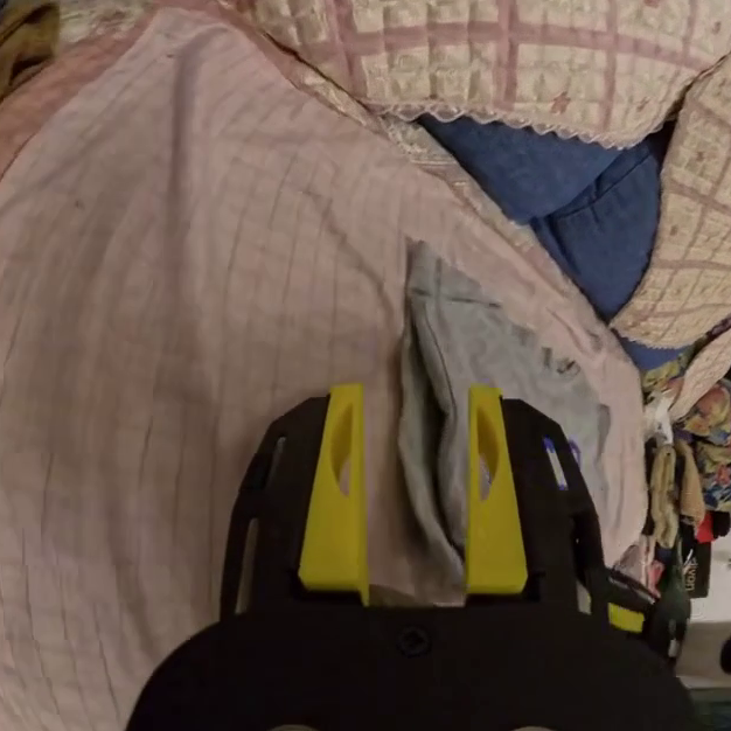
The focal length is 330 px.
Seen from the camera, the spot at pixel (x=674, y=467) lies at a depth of 42.3 inches.
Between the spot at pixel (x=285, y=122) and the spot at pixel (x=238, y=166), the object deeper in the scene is the spot at pixel (x=285, y=122).
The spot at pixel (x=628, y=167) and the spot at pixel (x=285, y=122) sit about 28.6 inches from each other.
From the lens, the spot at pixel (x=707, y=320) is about 36.0 inches away.
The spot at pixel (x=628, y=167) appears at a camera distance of 19.9 inches.
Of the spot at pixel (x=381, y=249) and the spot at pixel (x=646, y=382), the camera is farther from the spot at pixel (x=646, y=382).
